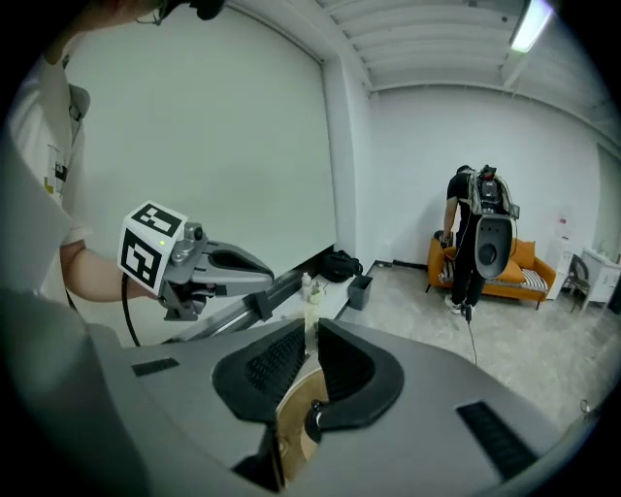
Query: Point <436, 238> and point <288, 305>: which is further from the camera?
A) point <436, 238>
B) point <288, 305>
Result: A) point <436, 238>
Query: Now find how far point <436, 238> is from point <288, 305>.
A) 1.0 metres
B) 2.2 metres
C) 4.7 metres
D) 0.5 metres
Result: B) 2.2 metres
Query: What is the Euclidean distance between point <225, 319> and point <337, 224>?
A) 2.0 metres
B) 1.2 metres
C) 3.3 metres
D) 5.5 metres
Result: B) 1.2 metres
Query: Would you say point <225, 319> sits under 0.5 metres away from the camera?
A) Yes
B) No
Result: B) No
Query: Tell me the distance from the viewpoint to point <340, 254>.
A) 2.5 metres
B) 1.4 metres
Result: B) 1.4 metres
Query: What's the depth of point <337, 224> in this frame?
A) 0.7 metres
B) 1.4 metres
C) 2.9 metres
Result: B) 1.4 metres
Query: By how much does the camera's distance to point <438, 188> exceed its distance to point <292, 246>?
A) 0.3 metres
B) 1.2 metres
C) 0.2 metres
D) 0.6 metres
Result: D) 0.6 metres
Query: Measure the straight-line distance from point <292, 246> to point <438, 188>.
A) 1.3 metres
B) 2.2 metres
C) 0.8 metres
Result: B) 2.2 metres
